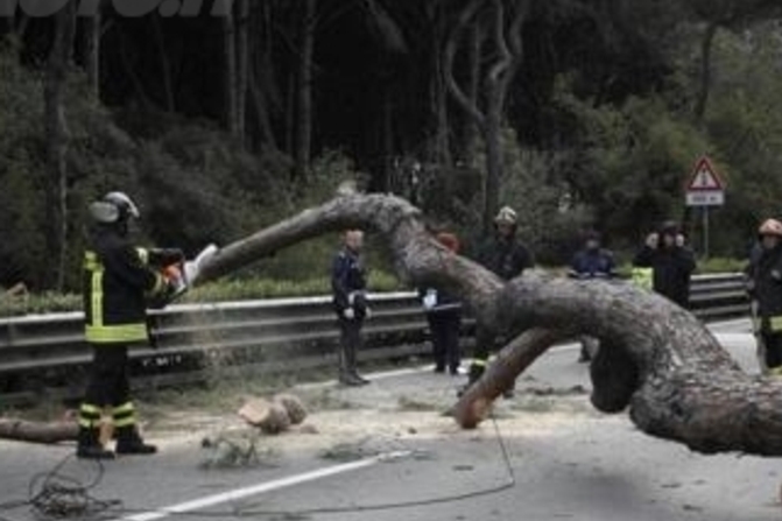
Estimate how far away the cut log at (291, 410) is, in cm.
1227.3
